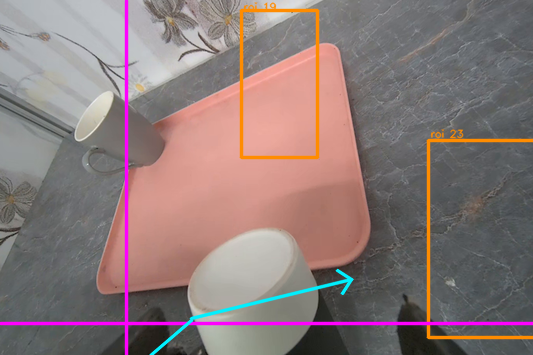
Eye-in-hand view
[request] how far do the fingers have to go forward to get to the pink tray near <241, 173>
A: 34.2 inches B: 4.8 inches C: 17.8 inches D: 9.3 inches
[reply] D
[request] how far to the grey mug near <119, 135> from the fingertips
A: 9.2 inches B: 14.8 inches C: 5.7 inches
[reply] B
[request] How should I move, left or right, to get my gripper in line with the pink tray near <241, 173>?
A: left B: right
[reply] A
